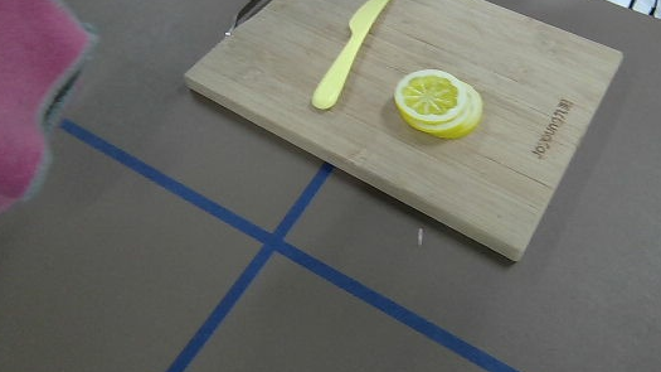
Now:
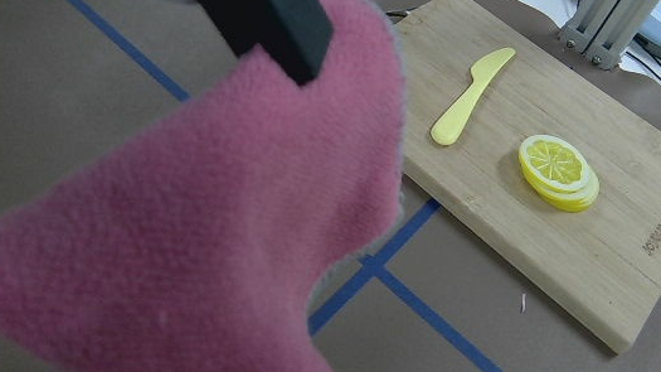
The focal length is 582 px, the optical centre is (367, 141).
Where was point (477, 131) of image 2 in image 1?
[360, 84]
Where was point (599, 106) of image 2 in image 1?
[487, 19]
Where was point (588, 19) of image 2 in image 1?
out of view
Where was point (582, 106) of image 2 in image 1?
[468, 25]
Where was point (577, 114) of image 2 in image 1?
[463, 35]
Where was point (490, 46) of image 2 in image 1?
out of view
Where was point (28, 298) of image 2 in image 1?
out of view
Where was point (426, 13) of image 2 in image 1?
out of view
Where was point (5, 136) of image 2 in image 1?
out of view
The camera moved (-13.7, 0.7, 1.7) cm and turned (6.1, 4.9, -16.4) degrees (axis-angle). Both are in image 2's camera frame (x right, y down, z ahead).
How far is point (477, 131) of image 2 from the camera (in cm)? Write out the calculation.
Match in image 1: (360, 84)
Lens distortion: small
Without the rotation = (360, 84) rotated by (-6.1, -4.9, 16.4) degrees = (318, 139)
Disparity in x = 318 - 477 = -159 px
Pixels from centre = 318 - 367 = -49 px
Depth = (focal length × move right - pixels from centre × move ahead) / disparity = (582 × (-13.7) - (-49) × 1.7) / (-159) = (-7973.4 - (-83.3)) / (-159) = -7890.1 / (-159) = 49.6 cm
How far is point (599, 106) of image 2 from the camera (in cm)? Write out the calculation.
Match in image 1: (487, 19)
Lens distortion: small
Without the rotation = (487, 19) rotated by (-6.1, -4.9, 16.4) degrees = (455, 114)
Disparity in x = 455 - 599 = -144 px
Pixels from centre = 455 - 367 = 88 px
Depth = (focal length × move right - pixels from centre × move ahead) / disparity = (582 × (-13.7) - 88 × 1.7) / (-144) = (-7973.4 - 149.6) / (-144) = -8123 / (-144) = 56.4 cm
